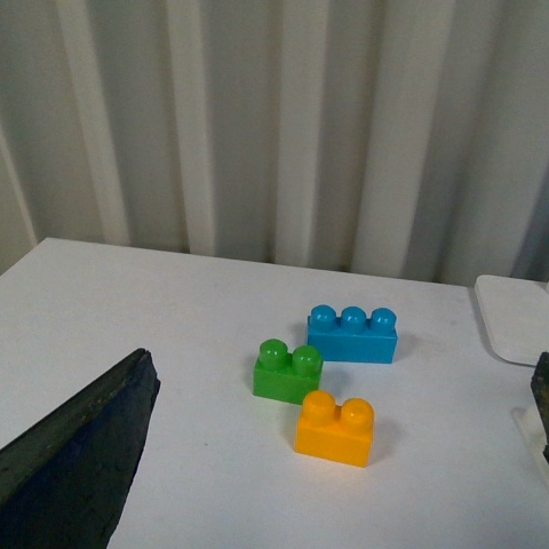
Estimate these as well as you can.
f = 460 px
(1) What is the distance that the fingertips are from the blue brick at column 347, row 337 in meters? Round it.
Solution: Approx. 0.39 metres.
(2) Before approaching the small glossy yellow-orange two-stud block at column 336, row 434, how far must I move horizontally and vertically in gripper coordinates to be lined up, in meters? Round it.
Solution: Right 0.02 metres, down 0.24 metres.
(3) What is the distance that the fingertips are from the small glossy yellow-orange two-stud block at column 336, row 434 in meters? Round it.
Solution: Approx. 0.30 metres.
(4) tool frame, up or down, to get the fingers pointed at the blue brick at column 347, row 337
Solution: Down.
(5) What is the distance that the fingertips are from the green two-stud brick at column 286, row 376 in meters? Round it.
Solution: Approx. 0.34 metres.
